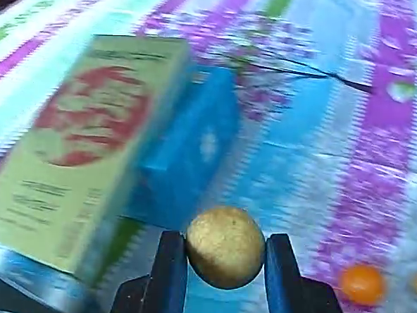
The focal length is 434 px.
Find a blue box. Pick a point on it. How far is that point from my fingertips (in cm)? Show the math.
Where the fingertips would meet: pixel (228, 255), depth ≈ 12.9 cm
Blue box: pixel (187, 147), depth ≈ 39.5 cm
Forward = object depth - fingertip depth = 39.5 - 12.9 = 26.6 cm
Right of the fingertips ≈ -3.5 cm
Down from the fingertips ≈ -2.6 cm
Straight-line distance = √(forward² + right² + down²) = √(26.6² + (-3.5)² + (-2.6)²) = 27.0 cm
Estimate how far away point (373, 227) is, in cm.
39.7
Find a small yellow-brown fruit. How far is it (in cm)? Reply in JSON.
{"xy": [224, 247], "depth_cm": 11.2}
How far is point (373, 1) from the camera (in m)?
0.781
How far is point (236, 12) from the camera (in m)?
0.769
